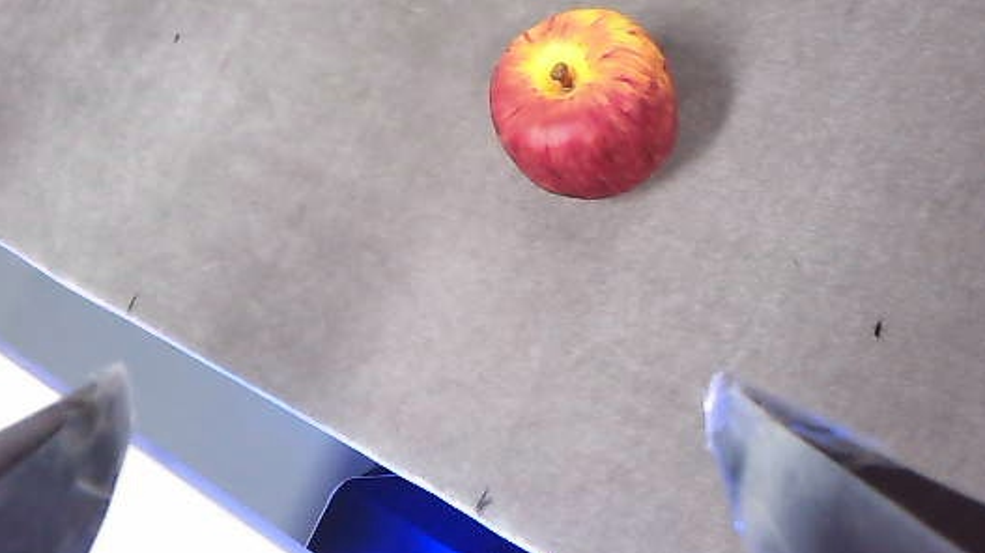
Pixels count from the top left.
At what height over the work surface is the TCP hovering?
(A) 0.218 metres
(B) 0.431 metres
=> A
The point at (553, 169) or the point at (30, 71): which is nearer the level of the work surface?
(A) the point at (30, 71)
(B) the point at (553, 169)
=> A
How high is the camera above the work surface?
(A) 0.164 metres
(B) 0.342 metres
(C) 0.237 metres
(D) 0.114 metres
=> B
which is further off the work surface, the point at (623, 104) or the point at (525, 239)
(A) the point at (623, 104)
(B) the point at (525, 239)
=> A
